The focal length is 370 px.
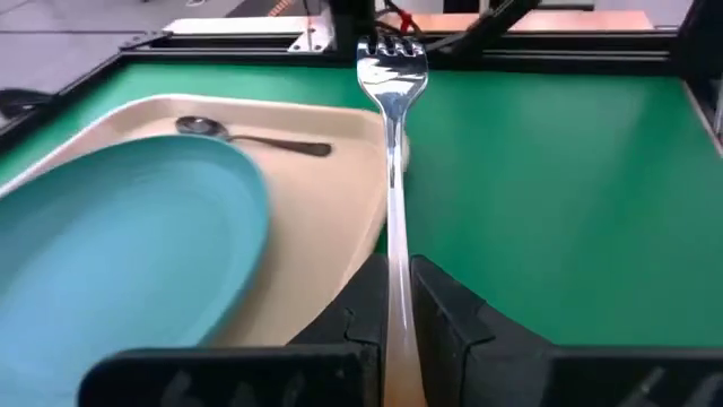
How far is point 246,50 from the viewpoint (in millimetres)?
528

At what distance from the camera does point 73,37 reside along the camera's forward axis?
325.5cm

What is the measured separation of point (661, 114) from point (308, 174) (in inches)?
13.52

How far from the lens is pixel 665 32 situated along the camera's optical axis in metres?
0.394

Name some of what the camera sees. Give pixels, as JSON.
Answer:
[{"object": "fork", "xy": [390, 170]}]

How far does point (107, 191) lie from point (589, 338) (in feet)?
1.304

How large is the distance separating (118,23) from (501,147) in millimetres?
4204

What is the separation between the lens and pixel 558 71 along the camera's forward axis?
16.38 inches

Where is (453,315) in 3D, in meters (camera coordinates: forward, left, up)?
(0.068, -0.016, -0.020)

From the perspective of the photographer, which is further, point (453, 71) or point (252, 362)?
point (453, 71)

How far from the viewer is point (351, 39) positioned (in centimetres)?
45.1

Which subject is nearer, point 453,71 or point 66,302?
point 66,302

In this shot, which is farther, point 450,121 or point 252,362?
point 450,121

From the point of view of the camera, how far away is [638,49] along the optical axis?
15.76 inches

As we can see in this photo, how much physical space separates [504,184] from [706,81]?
248 mm

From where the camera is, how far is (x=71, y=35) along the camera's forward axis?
3.283 meters

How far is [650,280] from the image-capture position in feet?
0.782

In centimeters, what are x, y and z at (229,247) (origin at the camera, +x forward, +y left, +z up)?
(27.0, 10.0, -3.0)
